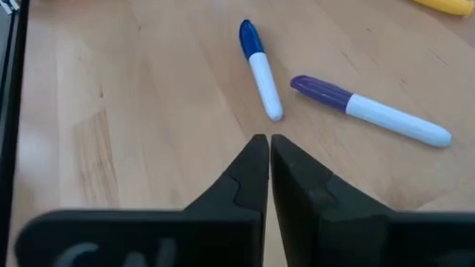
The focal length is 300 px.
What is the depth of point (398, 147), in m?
0.159
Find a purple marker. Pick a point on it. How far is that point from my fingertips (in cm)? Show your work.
Where the fingertips would meet: pixel (271, 154), depth ≈ 10.9 cm
Purple marker: pixel (356, 105), depth ≈ 16.7 cm
Forward = object depth − fingertip depth = 16.7 − 10.9 = 5.8 cm
Right of the fingertips ≈ 5.3 cm
Down from the fingertips ≈ -1.7 cm
Total distance = √(forward² + right² + down²) = √(5.8² + 5.3² + (-1.7)²) = 8.0 cm
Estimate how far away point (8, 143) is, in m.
0.270
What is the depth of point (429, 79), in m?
0.173
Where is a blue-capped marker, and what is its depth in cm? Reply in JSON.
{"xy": [250, 41], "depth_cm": 22.0}
